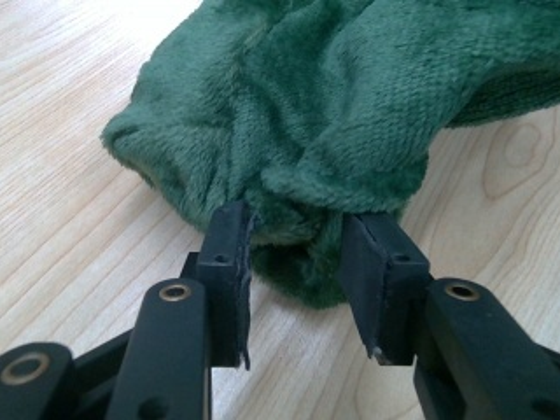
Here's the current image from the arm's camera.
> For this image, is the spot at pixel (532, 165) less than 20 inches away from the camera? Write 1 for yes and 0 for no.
1
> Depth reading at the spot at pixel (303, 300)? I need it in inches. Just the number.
4.3
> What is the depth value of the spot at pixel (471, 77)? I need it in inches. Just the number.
3.2
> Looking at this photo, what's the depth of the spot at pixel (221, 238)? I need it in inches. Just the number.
3.2
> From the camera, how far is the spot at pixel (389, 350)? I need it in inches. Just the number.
3.1
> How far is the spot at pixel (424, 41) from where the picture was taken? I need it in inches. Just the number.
3.3
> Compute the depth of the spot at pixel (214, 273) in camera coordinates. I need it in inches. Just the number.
2.9
